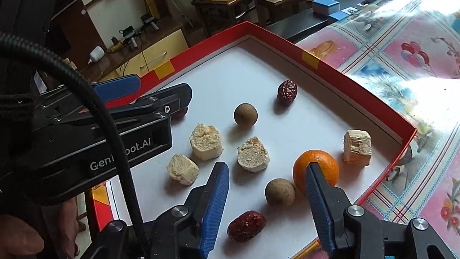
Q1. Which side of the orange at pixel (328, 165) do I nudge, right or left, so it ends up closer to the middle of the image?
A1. right

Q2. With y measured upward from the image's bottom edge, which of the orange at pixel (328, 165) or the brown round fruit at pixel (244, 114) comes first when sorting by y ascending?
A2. the orange

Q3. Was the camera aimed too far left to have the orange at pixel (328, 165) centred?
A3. yes

